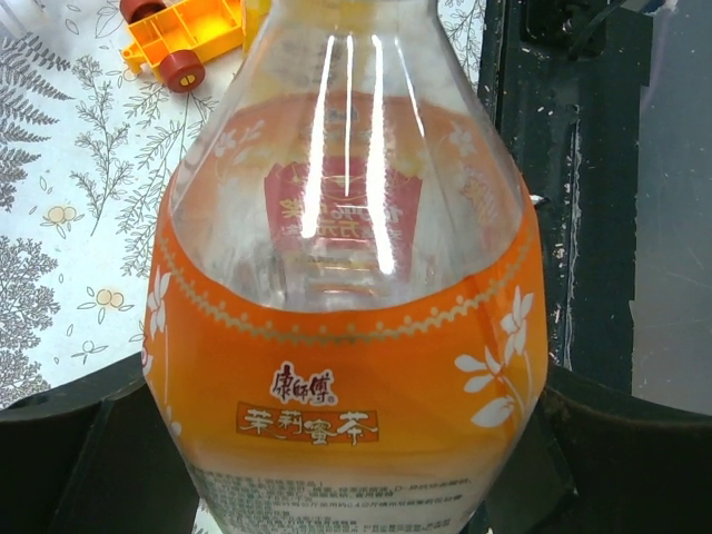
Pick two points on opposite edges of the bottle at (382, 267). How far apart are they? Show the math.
Physical size ≈ 6.6 cm
Edge pixels: (152, 267), (541, 267)
Apparent size = 541 - 152 = 389 px
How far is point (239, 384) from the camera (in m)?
0.062
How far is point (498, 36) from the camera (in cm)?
34.2
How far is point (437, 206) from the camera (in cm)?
6.8
